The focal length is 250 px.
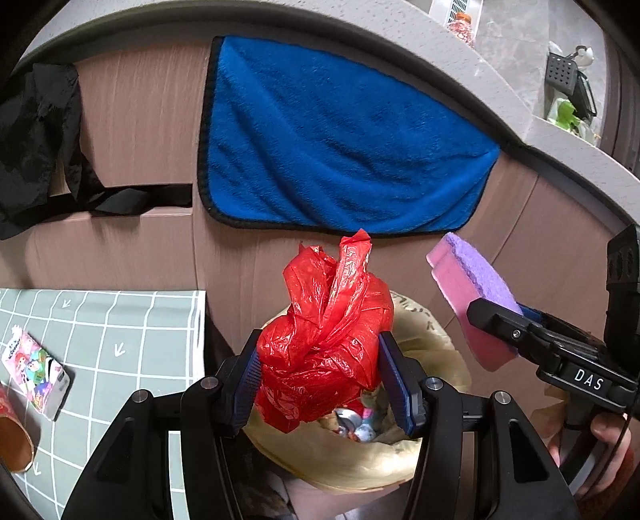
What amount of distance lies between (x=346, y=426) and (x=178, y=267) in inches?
11.26

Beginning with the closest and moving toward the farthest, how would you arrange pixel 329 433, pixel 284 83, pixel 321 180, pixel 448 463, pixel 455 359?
pixel 448 463 → pixel 284 83 → pixel 329 433 → pixel 321 180 → pixel 455 359

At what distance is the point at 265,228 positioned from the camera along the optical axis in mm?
228

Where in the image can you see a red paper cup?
[12,436]

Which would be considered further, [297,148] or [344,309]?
[297,148]

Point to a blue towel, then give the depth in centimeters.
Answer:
[340, 147], 19.8 centimeters

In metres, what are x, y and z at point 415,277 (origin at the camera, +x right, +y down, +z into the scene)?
(0.154, 0.012, 0.379)

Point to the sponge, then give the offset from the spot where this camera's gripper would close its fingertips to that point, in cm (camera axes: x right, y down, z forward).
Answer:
(471, 296), offset (10.2, -1.7, 1.2)

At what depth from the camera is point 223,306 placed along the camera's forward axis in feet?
0.93

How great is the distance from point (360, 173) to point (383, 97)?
79mm

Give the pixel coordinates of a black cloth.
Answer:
(36, 139)

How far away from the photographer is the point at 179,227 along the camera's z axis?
20.5 cm

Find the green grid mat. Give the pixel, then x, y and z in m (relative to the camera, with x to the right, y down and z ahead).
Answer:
(120,320), at (-0.207, 0.052, 0.187)

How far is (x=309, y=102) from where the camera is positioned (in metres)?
0.16

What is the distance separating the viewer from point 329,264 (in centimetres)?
11.4

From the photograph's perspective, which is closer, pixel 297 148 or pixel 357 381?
pixel 357 381

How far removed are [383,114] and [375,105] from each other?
1.2cm

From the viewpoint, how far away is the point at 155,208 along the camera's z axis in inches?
7.48

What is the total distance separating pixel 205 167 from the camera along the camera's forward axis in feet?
0.55

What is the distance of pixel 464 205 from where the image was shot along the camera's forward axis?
29.7cm

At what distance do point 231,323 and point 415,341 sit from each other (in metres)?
0.24

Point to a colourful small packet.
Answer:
(36, 375)

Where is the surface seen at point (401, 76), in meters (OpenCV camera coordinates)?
(0.077, -0.184, 0.171)
